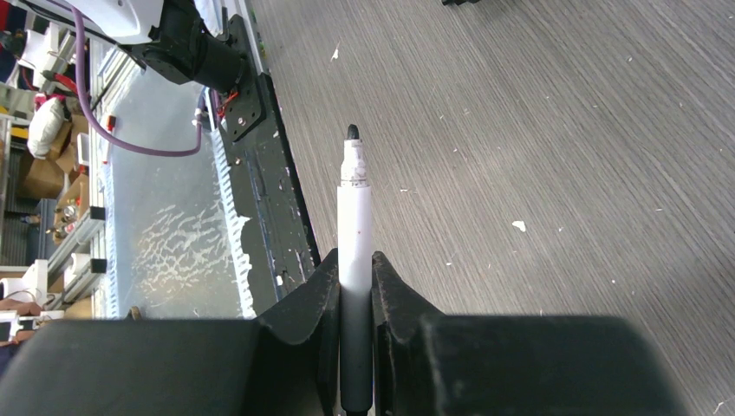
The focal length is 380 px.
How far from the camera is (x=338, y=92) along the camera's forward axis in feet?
1.343

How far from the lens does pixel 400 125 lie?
0.352m

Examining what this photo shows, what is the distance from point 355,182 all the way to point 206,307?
0.466 m

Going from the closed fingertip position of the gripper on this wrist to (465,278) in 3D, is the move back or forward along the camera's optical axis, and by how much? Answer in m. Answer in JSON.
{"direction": "forward", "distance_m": 0.144}

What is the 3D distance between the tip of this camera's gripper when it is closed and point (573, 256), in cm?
17.6

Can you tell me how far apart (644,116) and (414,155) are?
168mm

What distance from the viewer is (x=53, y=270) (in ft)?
2.795

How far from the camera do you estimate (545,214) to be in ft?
0.869

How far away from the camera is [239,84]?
0.511 meters

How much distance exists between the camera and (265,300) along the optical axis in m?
0.424

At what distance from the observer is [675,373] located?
0.211 m

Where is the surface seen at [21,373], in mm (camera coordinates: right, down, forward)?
(-29, 14, 31)

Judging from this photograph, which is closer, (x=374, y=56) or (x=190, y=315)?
(x=374, y=56)

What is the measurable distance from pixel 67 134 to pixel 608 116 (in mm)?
3730

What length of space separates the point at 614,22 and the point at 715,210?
0.139 meters

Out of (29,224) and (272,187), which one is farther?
(29,224)

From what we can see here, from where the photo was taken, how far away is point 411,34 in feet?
1.182

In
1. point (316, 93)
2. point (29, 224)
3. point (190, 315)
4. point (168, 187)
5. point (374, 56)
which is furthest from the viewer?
point (29, 224)

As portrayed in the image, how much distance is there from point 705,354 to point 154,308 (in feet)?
2.092

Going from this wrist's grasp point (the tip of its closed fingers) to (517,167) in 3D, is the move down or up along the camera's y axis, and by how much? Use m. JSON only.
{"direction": "up", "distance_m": 0.052}

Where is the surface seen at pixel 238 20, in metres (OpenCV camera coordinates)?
(-0.181, -0.281, 0.544)

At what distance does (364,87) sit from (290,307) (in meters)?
0.335

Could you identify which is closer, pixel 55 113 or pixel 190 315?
pixel 190 315

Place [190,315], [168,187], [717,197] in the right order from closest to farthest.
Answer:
[717,197], [190,315], [168,187]

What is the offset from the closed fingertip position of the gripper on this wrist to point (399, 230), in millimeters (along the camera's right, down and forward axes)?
(35, -2, 188)

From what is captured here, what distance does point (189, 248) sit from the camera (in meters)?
0.543

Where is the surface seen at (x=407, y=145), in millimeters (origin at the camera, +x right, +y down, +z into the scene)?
(41, -62, 344)
